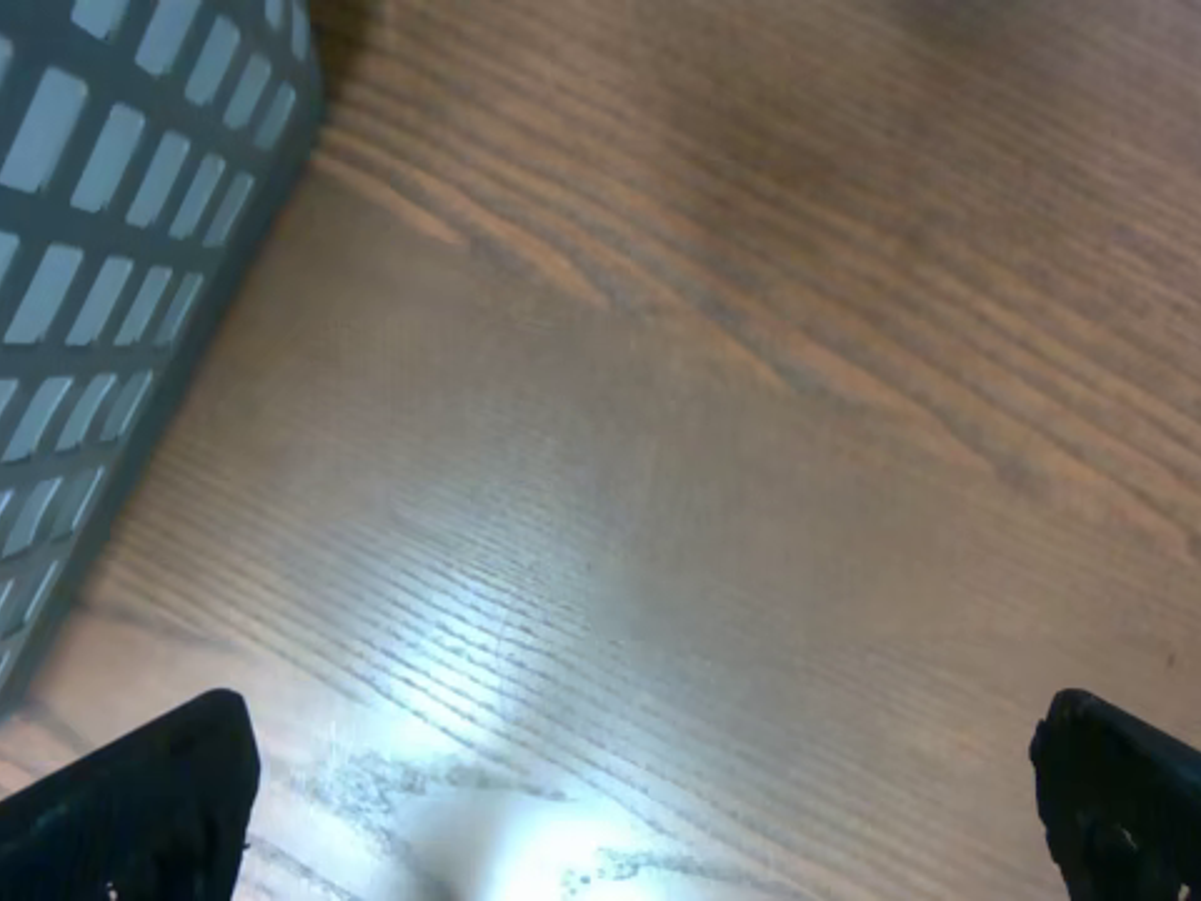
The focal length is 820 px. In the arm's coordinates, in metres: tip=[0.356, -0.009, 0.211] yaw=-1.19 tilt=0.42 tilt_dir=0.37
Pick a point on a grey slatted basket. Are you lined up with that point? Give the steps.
Grey slatted basket: pixel (71, 136)
Where the gripper would land: (627, 520)
Error right in the image ≈ -0.124 m
Error up in the image ≈ 0.099 m
Image right, in the arm's axes = (cos(yaw), sin(yaw)) = (cos(-1.19), sin(-1.19)) = (0.372, -0.928)
Image up, in the arm's axes = (-sin(yaw), cos(yaw)) = (0.928, 0.372)
Move = error right × image right + error up × image up = -0.124 × (0.372, -0.928) + 0.099 × (0.928, 0.372) = (0.046, 0.152) m
Target = tip + move = (0.356, -0.009) + (0.046, 0.152) = (0.402, 0.143) m
Length of the move = √(0.046² + 0.152²) = 0.159 m
Lined up (within 0.02 m)? 0.159 ≥ 0.02, so no
